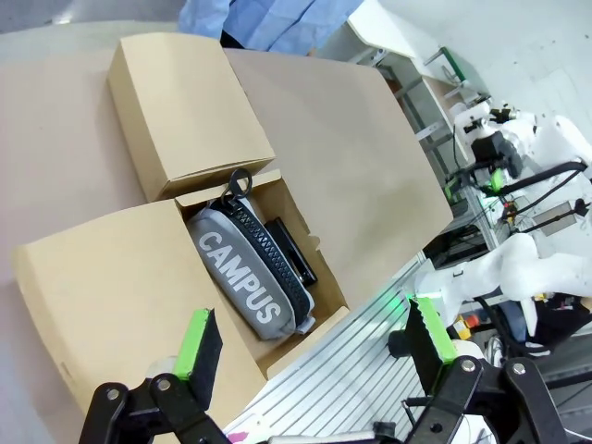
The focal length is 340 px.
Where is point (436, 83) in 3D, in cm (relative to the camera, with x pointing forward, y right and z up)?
(180.7, 85.9, 87.8)

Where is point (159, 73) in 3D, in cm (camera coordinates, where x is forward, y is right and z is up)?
(40.9, -19.1, 21.4)

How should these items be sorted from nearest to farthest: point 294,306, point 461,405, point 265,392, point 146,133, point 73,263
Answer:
point 461,405 < point 73,263 < point 146,133 < point 294,306 < point 265,392

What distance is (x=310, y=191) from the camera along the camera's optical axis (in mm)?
655

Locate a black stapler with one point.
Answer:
(291, 251)

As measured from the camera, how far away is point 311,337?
43.5 cm

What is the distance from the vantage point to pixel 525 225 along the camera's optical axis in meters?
2.004

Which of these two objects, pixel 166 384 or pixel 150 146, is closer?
pixel 166 384

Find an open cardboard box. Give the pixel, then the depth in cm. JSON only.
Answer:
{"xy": [112, 278], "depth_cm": 28.4}

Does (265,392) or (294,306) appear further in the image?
(265,392)

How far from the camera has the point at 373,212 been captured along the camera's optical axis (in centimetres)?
76.7

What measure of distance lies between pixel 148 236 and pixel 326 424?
0.580 metres

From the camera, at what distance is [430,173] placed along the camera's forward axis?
1.056 m

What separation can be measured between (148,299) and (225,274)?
5.36 inches

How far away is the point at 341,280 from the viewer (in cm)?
62.9

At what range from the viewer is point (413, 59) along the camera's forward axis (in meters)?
1.698

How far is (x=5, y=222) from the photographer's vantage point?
11.75 inches

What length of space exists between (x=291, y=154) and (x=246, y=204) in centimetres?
24.2

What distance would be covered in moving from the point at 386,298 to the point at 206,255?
635mm
